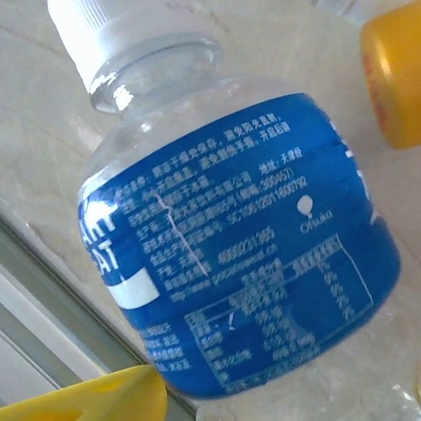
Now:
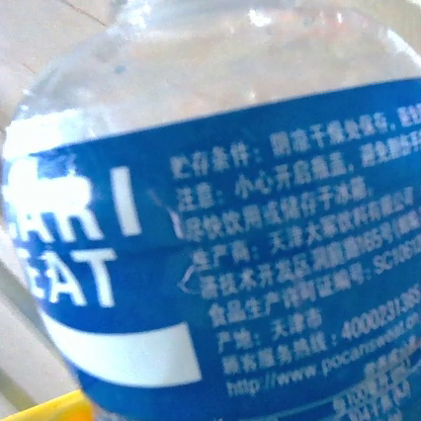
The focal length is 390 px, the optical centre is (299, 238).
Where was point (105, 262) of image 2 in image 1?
moved
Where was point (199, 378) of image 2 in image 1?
moved
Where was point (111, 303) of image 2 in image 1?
moved
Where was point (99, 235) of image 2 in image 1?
moved
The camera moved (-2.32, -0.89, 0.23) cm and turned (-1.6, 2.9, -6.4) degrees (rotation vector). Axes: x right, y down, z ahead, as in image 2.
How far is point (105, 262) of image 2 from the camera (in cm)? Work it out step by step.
Match in image 1: it moved, so can't triangulate
Depth ≈ 4.5 cm
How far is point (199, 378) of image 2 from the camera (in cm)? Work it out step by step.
Match in image 1: it moved, so can't triangulate
Depth ≈ 4.6 cm
